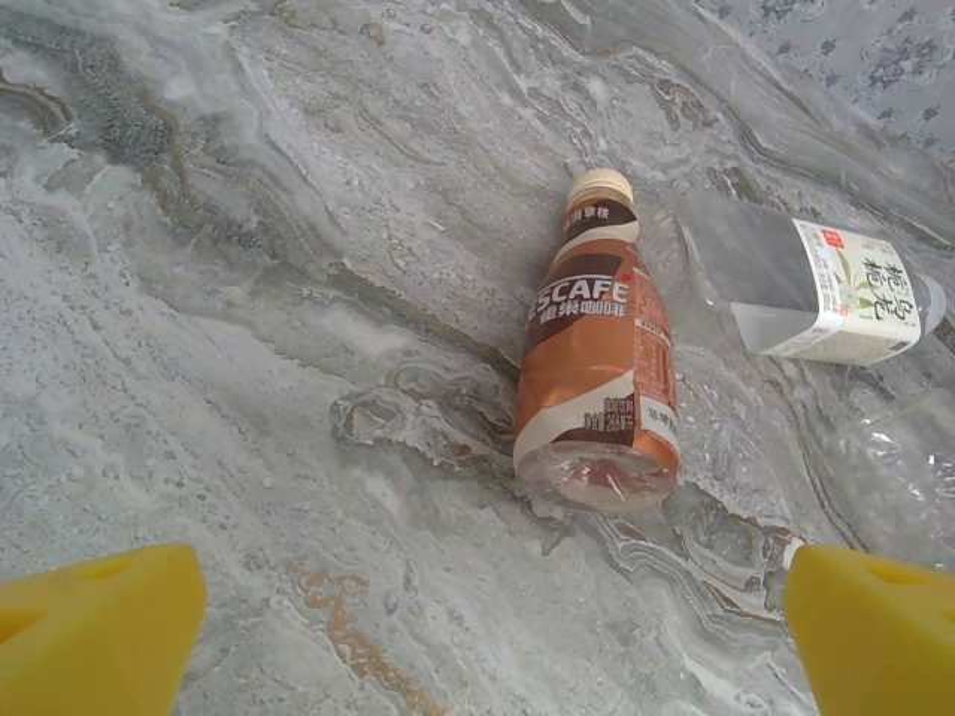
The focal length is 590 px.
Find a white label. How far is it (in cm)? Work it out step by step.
Pixel: (867, 321)
Edges: (839, 361), (865, 237)
Apparent span = sqrt((865 - 839)**2 + (361 - 237)**2) = 127 px
True span ~ 6.8 cm
Depth = focal length * true span / apparent span = 590 * 6.8 / 127 = 31.6 cm
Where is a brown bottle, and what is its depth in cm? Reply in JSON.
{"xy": [594, 446], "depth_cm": 18.7}
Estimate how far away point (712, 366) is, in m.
0.304
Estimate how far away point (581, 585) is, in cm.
22.9
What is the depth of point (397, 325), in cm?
24.4
